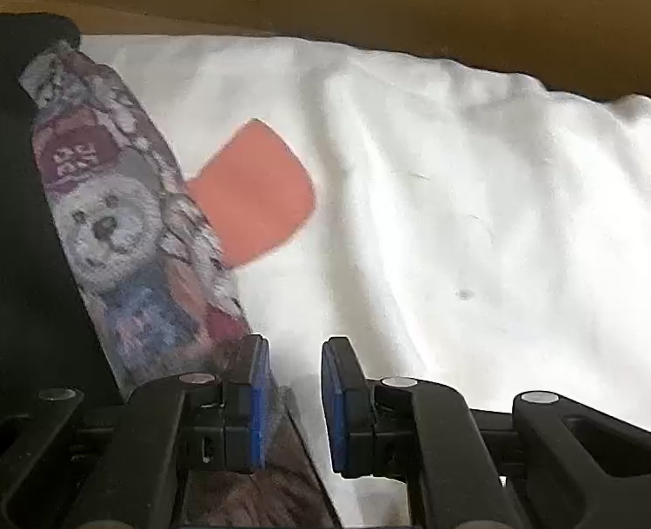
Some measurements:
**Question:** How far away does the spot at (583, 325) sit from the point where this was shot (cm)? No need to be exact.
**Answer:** 18 centimetres

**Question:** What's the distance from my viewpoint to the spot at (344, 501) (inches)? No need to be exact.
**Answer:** 6 inches

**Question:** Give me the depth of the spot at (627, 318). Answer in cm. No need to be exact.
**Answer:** 18 centimetres

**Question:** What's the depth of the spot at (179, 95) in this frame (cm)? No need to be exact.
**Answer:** 26 centimetres

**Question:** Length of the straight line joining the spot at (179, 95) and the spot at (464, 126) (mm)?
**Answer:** 117 millimetres

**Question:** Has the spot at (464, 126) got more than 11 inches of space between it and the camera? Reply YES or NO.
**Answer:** NO

